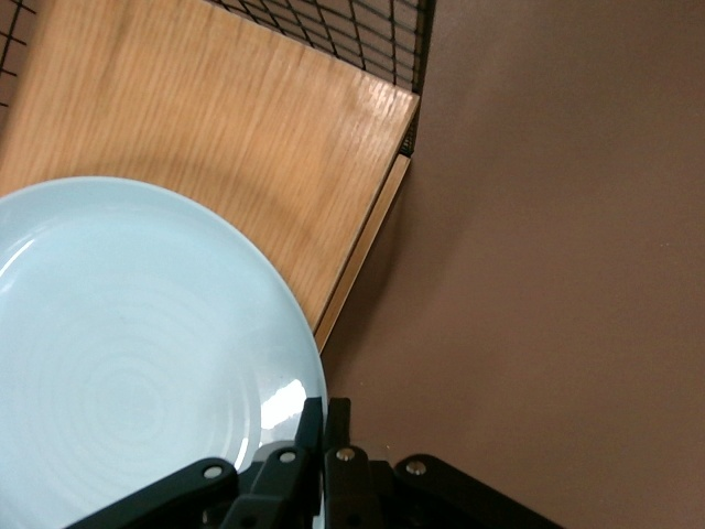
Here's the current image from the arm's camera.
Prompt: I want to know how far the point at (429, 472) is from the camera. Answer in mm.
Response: 106 millimeters.

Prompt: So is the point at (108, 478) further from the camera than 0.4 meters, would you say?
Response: No.

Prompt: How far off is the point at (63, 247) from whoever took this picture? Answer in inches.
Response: 6.2 inches.

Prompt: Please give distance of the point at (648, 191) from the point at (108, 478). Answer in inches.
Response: 14.1 inches.

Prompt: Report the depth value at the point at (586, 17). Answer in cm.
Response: 28.8 centimeters.

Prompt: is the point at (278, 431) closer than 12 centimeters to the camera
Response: No.

